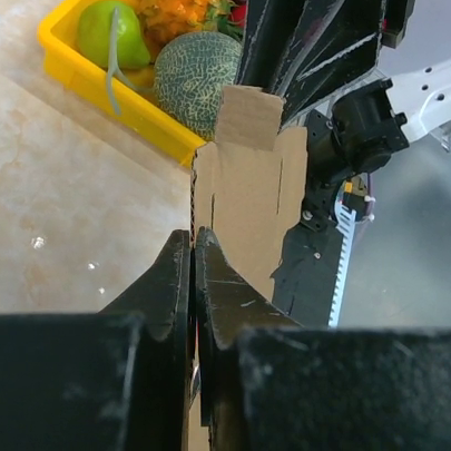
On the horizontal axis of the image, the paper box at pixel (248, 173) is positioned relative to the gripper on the right.
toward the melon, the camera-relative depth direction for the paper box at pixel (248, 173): farther
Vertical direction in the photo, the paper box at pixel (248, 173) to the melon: up.
